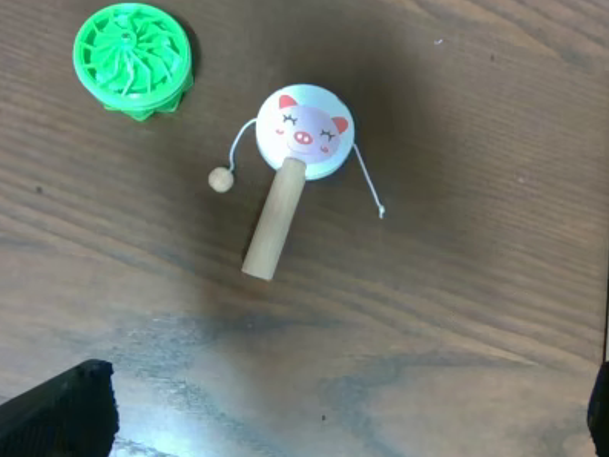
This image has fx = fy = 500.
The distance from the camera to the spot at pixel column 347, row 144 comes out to 9.9 inches.
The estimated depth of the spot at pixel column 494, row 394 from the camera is 9.8 inches.
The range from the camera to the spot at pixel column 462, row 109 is 10.8 inches.
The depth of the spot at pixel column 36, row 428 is 3.1 inches.
